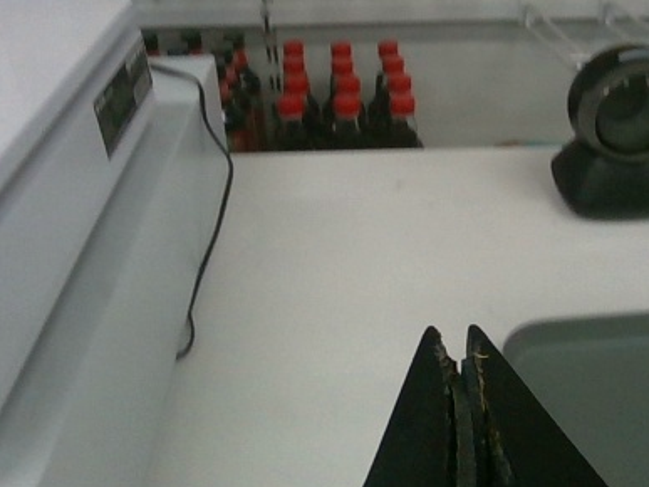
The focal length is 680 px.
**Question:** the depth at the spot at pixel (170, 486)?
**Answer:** Depth: 14.4 inches.

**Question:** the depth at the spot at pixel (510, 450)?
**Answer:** Depth: 2.9 inches.

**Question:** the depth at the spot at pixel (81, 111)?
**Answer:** Depth: 12.9 inches.

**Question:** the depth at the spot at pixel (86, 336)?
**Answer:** Depth: 11.7 inches.

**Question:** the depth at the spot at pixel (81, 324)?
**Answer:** Depth: 11.9 inches.

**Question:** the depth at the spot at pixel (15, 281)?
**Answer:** Depth: 10.1 inches.

